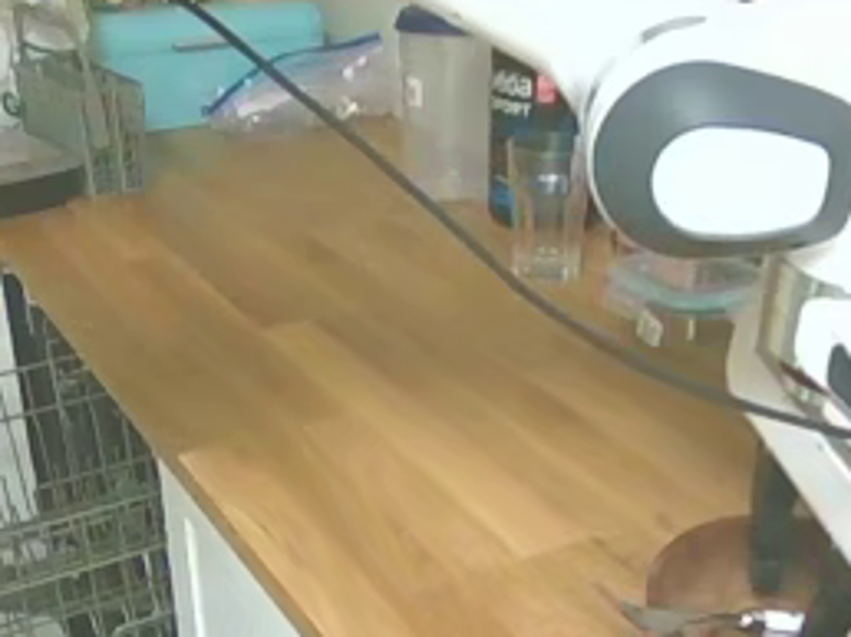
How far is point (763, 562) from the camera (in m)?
0.72
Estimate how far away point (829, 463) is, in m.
0.60
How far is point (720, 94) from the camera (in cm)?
49.9
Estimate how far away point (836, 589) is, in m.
0.62
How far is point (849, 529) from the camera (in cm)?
58.5
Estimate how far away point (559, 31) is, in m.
0.61
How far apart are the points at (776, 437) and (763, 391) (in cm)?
2.8
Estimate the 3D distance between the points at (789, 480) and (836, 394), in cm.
13.7
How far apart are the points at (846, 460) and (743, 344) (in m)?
0.13
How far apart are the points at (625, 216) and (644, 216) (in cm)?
1.0
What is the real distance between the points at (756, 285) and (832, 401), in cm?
12.4
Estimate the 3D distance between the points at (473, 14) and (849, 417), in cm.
25.3
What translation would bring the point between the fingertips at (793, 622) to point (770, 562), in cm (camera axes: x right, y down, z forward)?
-0.8, -3.1, 1.7
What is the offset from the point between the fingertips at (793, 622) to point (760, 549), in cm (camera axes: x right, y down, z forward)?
-1.5, -3.9, 1.0
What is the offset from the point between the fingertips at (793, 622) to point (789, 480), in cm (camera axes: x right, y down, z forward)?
-0.6, -7.8, -1.3
